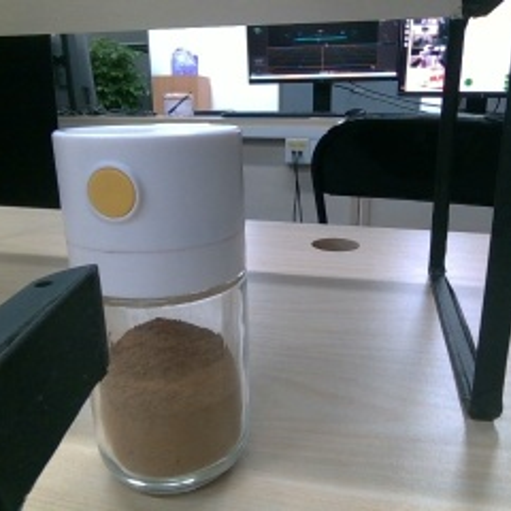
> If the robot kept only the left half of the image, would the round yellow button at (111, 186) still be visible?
yes
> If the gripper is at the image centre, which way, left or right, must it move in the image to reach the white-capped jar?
left
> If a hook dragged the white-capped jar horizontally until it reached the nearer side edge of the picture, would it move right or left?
left
